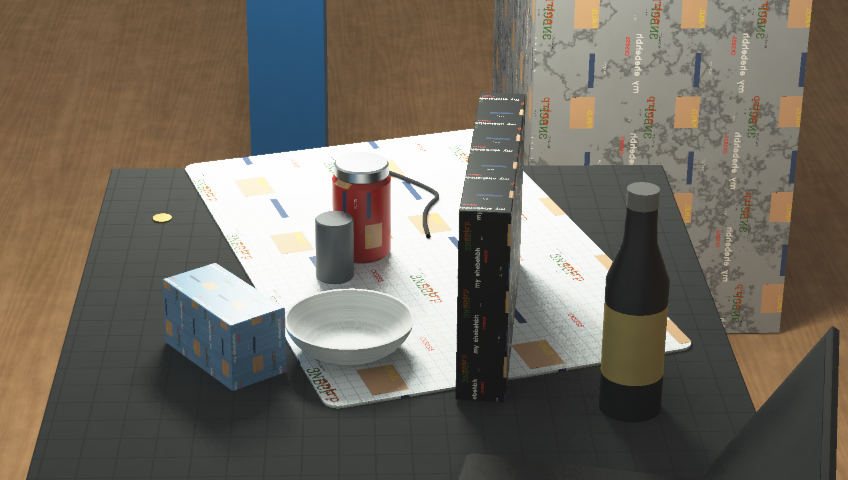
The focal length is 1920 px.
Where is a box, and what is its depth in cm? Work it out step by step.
Pixel: (225, 326)
Edge pixels: (163, 280), (286, 369)
Size in pixels = √((286 − 163)² + (369 − 280)²) = 152 px
Real size ≈ 15.5 cm
Distance = focal length × real size / size in pixels = 1920 × 15.5 / 152 = 195.8 cm
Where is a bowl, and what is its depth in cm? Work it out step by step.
Pixel: (349, 325)
Edge pixels: (285, 327), (412, 327)
Size in pixels = 412 − 285 = 127 px
Real size ≈ 12.8 cm
Distance = focal length × real size / size in pixels = 1920 × 12.8 / 127 = 193.5 cm
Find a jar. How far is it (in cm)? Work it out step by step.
Pixel: (365, 202)
Edge pixels: (361, 152), (361, 262)
Size in pixels = 262 − 152 = 110 px
Real size ≈ 12.2 cm
Distance = focal length × real size / size in pixels = 1920 × 12.2 / 110 = 212.9 cm
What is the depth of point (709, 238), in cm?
328.1
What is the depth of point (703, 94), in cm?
316.7
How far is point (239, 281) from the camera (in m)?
1.933
